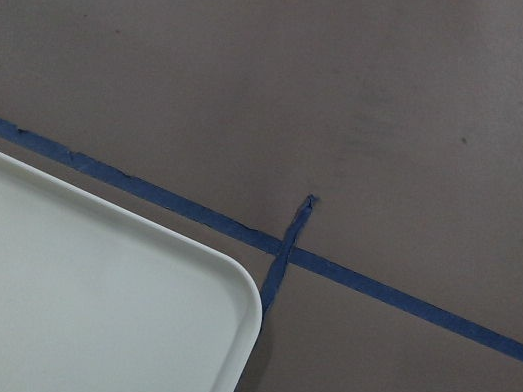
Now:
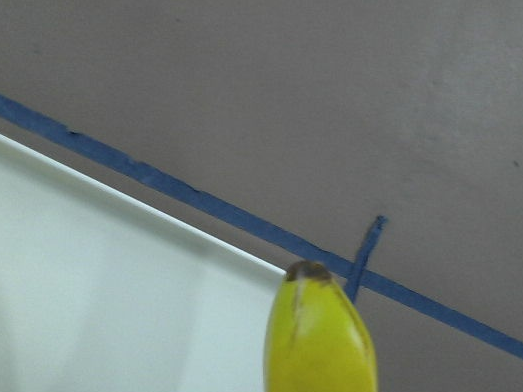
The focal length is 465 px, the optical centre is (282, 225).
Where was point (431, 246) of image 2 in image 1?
[366, 224]
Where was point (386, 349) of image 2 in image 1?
[319, 326]
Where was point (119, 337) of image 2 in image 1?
[53, 306]
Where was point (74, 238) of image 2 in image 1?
[17, 218]
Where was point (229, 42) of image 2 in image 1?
[160, 46]
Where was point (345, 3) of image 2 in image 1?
[271, 4]
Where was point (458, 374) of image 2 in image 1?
[403, 356]
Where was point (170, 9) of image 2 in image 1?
[107, 23]
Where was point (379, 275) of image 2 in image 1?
[309, 252]
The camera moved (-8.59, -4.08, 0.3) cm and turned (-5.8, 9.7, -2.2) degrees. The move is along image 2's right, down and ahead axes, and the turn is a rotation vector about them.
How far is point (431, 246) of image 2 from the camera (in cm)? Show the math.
Match in image 1: (366, 224)
Lens distortion: small
Corrected for the turn = (366, 224) rotated by (5.8, -9.7, 2.2) degrees = (287, 179)
Disparity in x = 287 - 431 = -144 px
Pixels from centre = 287 - 282 = 5 px
Depth = (focal length * move right - pixels from centre * move ahead) / disparity = (465 * (-8.59) - 5 * 0.3) / (-144) = (-3994.35 - 1.5) / (-144) = -3995.85 / (-144) = 27.7 cm
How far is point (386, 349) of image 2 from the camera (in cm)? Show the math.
Match in image 1: (319, 326)
Lens distortion: small
Corrected for the turn = (319, 326) rotated by (5.8, -9.7, 2.2) degrees = (237, 277)
Disparity in x = 237 - 386 = -149 px
Pixels from centre = 237 - 282 = -45 px
Depth = (focal length * move right - pixels from centre * move ahead) / disparity = (465 * (-8.59) - (-45) * 0.3) / (-149) = (-3994.35 - (-13.5)) / (-149) = -3980.85 / (-149) = 26.7 cm
